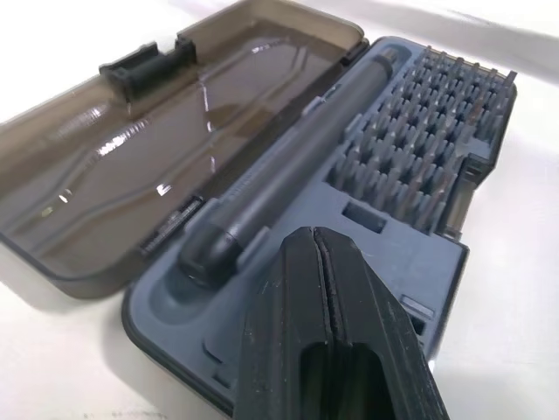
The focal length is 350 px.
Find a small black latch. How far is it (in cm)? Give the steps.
Pixel: (134, 74)
Edges: (112, 85), (195, 45)
Apparent span = √((195 - 112)² + (85 - 45)²) = 92 px
True span ≈ 4.9 cm
Distance from the camera = focal length × true span / apparent span = 350 × 4.9 / 92 = 18.6 cm
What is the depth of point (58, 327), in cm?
10.0
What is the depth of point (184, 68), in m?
0.187
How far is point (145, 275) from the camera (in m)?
0.101
